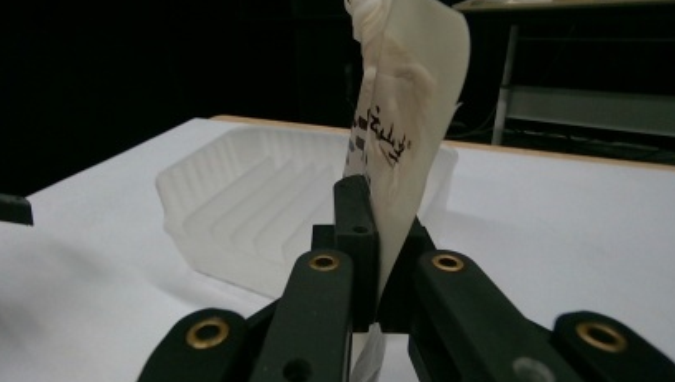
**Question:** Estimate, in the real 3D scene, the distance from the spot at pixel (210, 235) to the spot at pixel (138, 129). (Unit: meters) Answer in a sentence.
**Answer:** The Euclidean distance from the spot at pixel (210, 235) to the spot at pixel (138, 129) measures 1.075 m.

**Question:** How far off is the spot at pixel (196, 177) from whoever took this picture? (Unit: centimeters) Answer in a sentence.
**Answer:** The camera sees the spot at pixel (196, 177) at a depth of 33.6 cm.

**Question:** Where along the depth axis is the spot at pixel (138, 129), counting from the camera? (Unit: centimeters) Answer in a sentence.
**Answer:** The spot at pixel (138, 129) lies at roughly 117.0 cm from the camera.

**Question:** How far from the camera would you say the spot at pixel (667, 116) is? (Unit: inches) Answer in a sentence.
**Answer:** Seen from the camera, the spot at pixel (667, 116) lies at a depth of 54.8 in.

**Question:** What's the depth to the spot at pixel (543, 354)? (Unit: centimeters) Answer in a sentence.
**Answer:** Looking through the camera, the spot at pixel (543, 354) is about 5.0 cm away.

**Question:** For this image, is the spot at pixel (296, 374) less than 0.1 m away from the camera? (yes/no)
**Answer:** Yes.

